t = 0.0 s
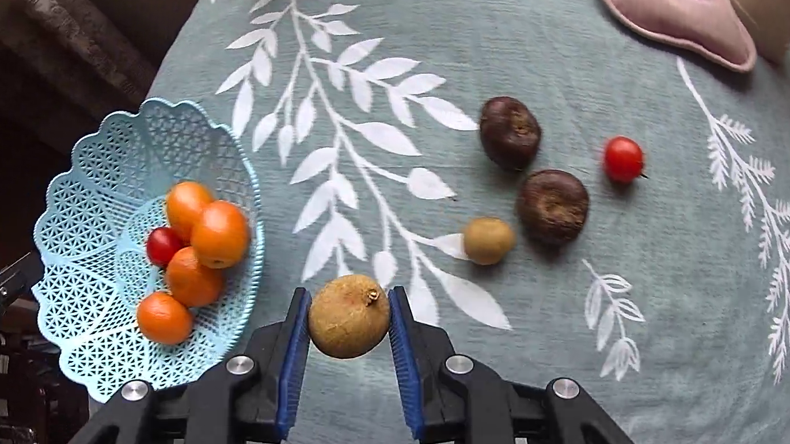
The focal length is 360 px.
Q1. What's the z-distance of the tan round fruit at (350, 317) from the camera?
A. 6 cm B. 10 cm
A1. B.

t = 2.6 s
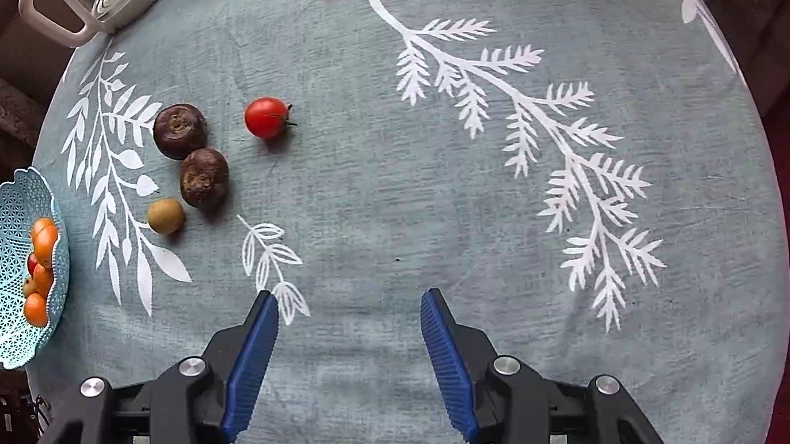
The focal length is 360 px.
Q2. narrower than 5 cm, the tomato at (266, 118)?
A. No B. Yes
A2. B.

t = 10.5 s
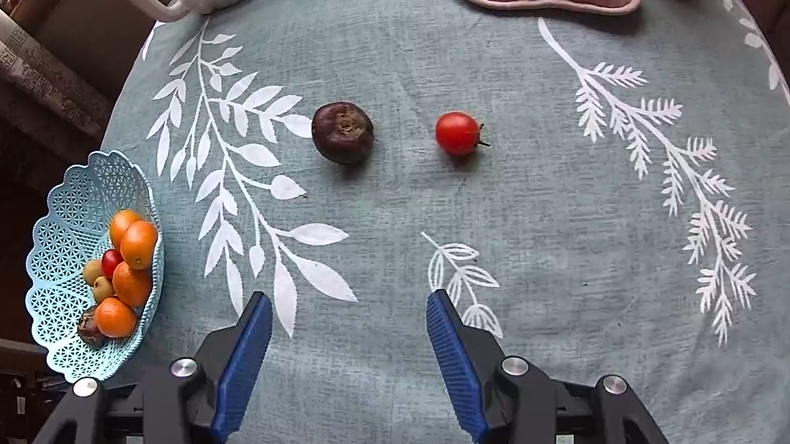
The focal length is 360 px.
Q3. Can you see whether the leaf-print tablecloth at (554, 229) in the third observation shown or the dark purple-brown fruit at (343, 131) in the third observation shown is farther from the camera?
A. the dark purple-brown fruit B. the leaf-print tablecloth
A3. A.

